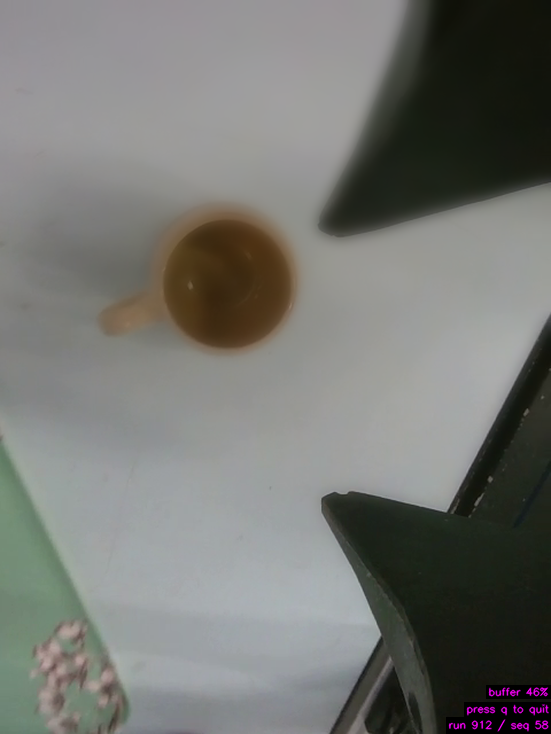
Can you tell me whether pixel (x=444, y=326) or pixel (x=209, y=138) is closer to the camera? pixel (x=209, y=138)
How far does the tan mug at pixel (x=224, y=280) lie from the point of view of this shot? 351 millimeters
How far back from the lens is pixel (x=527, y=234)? 390 millimeters
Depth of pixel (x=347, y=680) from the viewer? 497 millimeters
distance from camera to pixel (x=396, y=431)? 420 millimeters
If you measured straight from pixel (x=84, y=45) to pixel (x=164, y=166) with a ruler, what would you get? 90 millimeters
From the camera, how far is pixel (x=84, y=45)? 300 millimeters
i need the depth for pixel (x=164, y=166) 327 millimeters
